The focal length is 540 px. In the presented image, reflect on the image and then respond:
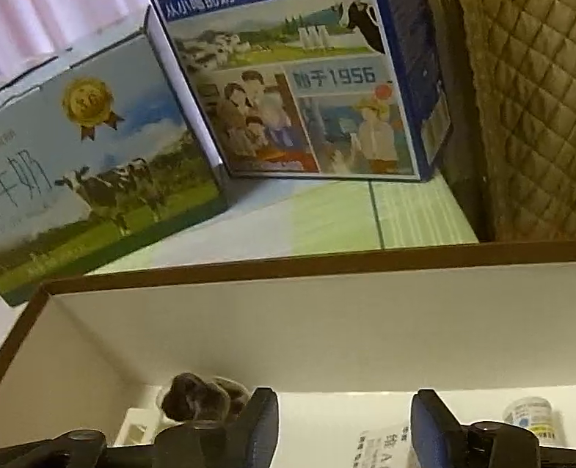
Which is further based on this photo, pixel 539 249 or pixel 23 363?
pixel 23 363

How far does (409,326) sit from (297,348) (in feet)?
0.23

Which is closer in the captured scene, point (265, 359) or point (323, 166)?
point (265, 359)

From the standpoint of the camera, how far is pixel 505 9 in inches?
18.82

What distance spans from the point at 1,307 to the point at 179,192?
0.846 feet

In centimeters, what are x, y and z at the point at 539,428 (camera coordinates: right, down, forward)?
(12.6, 9.7, 24.4)

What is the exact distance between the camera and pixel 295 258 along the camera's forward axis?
27.5 cm

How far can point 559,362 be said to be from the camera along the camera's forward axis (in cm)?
26.9

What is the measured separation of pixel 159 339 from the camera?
0.35 m

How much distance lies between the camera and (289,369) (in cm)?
33.4

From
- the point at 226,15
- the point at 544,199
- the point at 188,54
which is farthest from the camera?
the point at 544,199

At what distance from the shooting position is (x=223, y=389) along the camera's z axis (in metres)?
0.35

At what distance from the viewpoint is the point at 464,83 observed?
0.52 metres

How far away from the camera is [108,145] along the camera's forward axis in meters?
0.48

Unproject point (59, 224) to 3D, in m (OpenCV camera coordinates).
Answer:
(-0.227, -0.012, 0.512)

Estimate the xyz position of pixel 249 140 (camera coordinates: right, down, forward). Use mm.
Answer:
(-39, -93, 540)

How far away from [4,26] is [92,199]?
3.540 feet

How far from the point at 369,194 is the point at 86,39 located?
310 millimetres

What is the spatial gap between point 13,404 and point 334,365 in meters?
0.20

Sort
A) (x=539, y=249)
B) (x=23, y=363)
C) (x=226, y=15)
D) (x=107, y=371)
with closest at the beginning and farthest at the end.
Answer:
(x=539, y=249) < (x=23, y=363) < (x=107, y=371) < (x=226, y=15)

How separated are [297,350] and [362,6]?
0.834 feet

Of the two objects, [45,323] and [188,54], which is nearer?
[45,323]

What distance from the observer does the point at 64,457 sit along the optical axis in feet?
0.27
